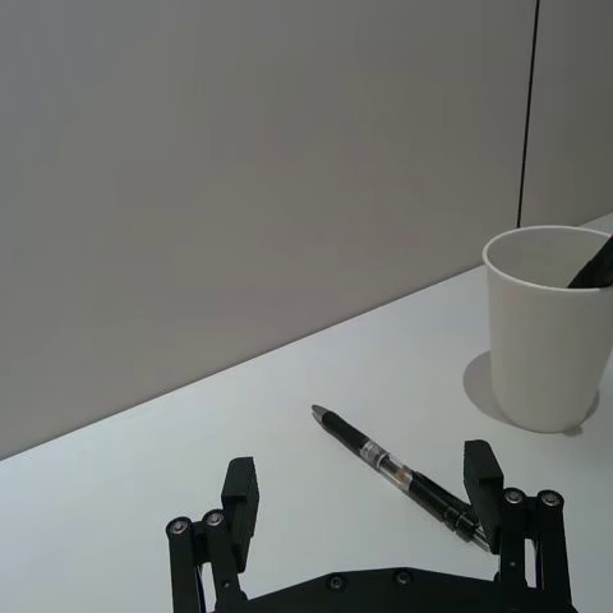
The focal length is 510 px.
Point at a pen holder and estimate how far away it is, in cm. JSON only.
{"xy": [552, 332], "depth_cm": 27.1}
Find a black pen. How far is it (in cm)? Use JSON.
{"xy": [450, 510], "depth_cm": 26.1}
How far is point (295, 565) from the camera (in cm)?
25.4
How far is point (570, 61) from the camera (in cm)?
47.7
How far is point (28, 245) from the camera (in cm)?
29.4
